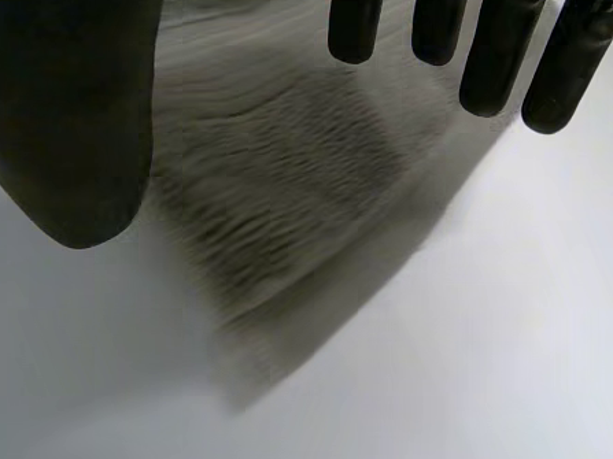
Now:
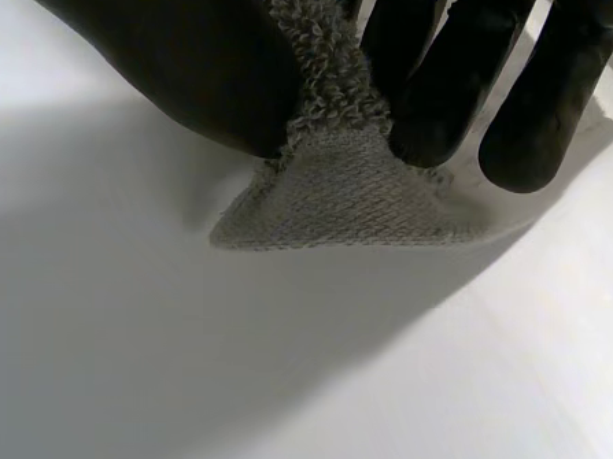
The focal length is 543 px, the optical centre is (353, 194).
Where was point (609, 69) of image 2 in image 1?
out of view
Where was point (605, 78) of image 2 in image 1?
out of view
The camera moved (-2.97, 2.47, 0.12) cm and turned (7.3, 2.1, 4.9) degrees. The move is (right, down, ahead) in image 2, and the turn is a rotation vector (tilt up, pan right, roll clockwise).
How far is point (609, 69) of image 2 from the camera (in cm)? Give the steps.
In image 1: out of view, so can't triangulate
Depth by eye: about 62.6 cm
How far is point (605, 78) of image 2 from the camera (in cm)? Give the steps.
In image 1: out of view, so can't triangulate
Depth by eye: about 59.2 cm
